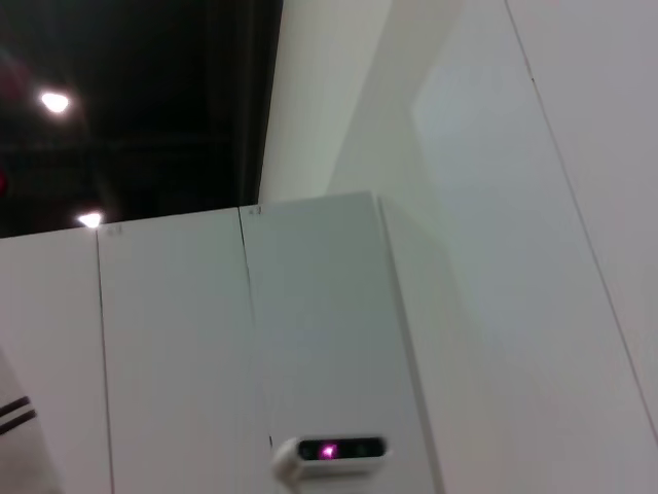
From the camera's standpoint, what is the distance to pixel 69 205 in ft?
13.071

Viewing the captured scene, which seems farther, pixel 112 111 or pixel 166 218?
pixel 112 111

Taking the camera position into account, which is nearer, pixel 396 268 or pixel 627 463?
pixel 627 463

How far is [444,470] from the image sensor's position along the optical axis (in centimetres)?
139.0

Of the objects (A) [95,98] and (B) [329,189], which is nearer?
(B) [329,189]

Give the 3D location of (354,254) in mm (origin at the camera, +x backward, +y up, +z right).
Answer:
(-1582, -14, 47)

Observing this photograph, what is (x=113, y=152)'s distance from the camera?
3.706 m

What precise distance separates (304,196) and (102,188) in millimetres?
2015

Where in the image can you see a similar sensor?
[330, 452]

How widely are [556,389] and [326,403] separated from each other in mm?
676

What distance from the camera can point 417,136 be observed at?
4.193 ft

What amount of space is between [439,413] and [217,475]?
514 mm

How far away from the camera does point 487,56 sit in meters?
0.989

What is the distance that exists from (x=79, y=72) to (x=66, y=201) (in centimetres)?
94.4

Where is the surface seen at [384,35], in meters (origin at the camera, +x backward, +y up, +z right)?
(-1.401, 0.479, 0.108)

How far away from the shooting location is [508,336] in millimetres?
1024

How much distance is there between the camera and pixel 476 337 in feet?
3.727

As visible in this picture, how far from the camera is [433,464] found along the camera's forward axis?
1444mm
